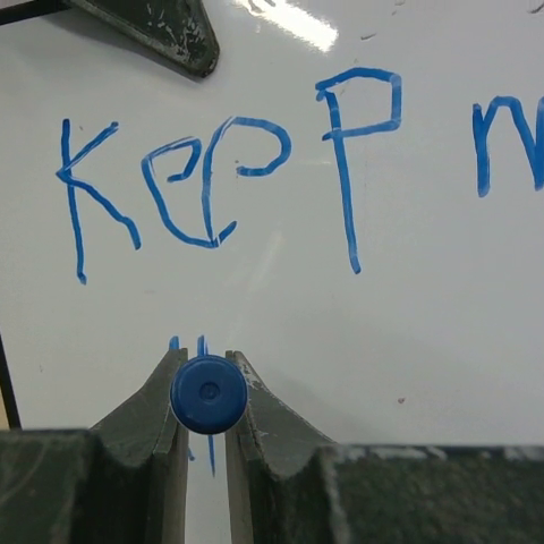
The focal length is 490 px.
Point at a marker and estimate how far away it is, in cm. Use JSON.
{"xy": [207, 390], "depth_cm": 9.7}
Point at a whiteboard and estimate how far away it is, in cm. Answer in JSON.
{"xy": [421, 246], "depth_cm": 17.7}
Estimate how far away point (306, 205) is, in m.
0.182
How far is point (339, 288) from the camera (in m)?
0.184
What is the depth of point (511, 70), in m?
0.164
